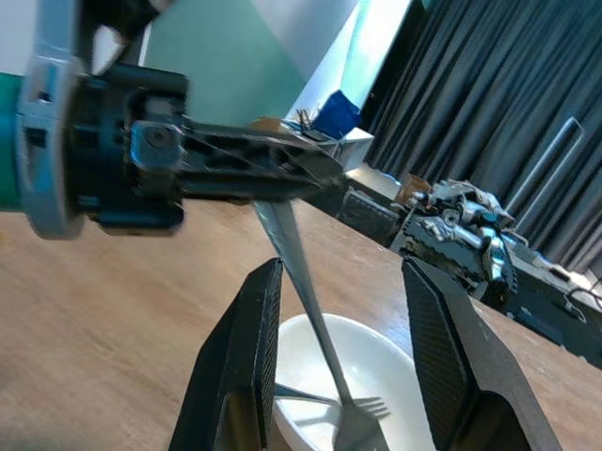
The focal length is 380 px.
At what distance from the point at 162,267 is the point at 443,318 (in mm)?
364

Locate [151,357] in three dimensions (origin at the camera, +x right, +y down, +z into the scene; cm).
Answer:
(-11.8, 10.7, 29.7)

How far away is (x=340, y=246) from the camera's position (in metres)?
0.61

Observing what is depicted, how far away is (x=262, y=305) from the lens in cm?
8.2

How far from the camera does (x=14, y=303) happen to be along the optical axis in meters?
0.29

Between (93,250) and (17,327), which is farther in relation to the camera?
(93,250)

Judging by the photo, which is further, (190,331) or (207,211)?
(207,211)

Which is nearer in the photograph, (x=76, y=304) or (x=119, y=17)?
(x=119, y=17)

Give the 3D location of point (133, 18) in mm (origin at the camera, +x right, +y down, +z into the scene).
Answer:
(-66, -80, 148)

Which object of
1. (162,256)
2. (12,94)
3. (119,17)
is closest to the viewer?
(12,94)

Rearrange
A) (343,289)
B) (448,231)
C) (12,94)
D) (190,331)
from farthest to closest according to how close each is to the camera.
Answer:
1. (448,231)
2. (343,289)
3. (190,331)
4. (12,94)

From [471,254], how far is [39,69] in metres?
1.74

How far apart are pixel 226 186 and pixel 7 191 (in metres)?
0.07

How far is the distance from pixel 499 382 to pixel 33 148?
0.450 ft

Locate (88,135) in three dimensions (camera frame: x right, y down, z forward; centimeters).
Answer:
(-7.0, -2.8, 12.4)

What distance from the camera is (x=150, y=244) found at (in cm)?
42.2

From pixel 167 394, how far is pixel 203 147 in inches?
8.41

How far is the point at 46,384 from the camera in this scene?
0.810 ft

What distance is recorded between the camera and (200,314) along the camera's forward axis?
359 mm

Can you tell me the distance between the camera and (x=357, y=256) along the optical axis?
61.0 centimetres

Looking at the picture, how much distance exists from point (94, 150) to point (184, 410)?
96 mm

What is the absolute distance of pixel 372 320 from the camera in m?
0.46

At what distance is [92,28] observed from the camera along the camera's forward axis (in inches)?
5.44
